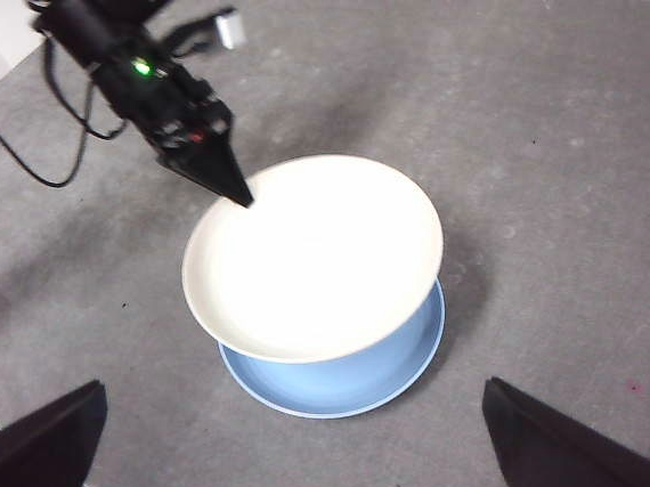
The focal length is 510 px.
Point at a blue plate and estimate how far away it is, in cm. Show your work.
Location: (376, 382)
Endpoints: (247, 391), (442, 334)
Size in the image = sqrt((442 - 247)**2 + (391 - 334)**2) = 203 px
True size ~ 16.5 cm
Depth = focal length * true size / size in the image = 510 * 16.5 / 203 = 41.5 cm
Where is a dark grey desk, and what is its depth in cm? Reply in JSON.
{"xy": [559, 207], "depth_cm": 49.3}
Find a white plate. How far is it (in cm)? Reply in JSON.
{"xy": [313, 257], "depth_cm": 41.5}
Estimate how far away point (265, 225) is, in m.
0.435
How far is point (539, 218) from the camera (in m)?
0.490
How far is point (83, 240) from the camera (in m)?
0.581
